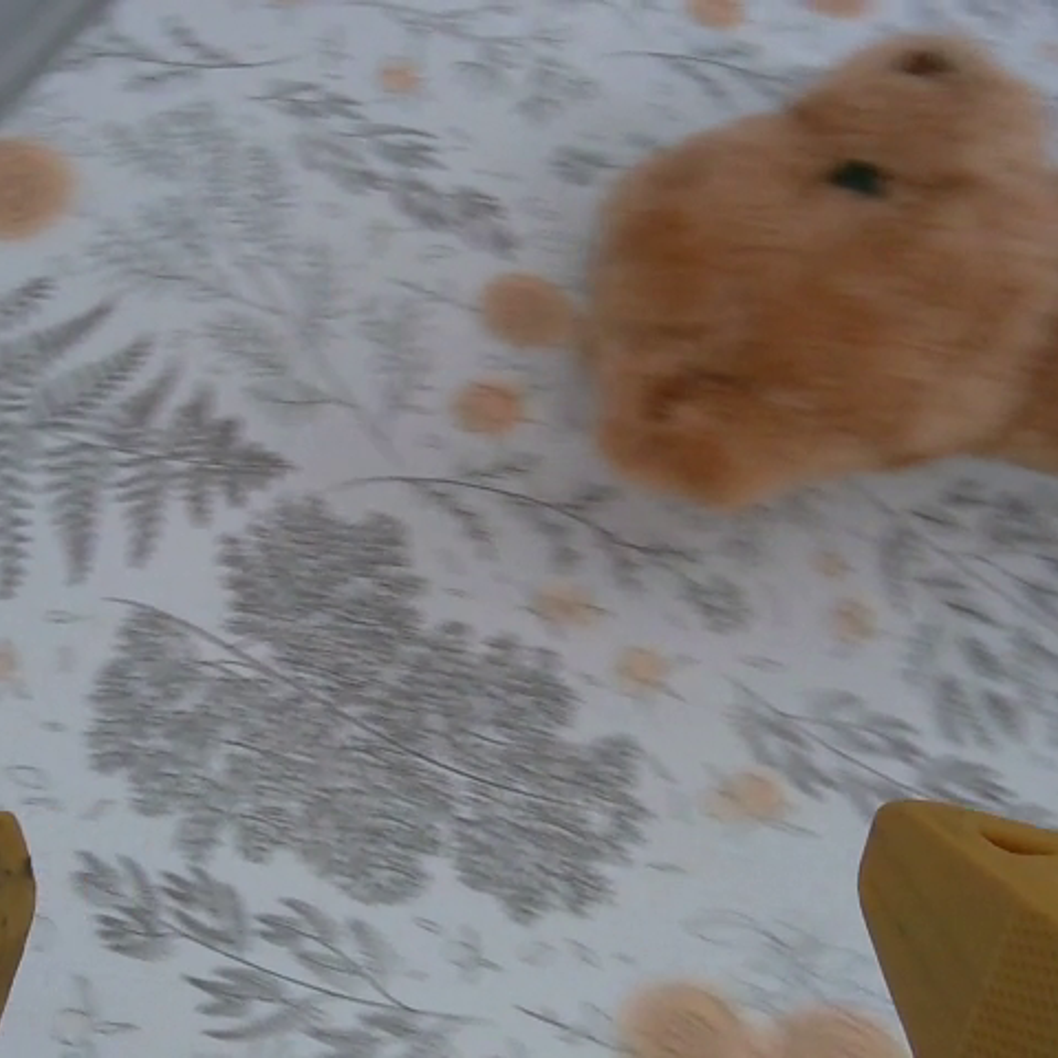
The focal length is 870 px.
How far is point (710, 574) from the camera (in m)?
0.267
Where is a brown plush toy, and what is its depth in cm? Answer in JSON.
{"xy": [860, 276], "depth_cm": 20.4}
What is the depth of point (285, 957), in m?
0.223
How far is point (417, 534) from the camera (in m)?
0.263
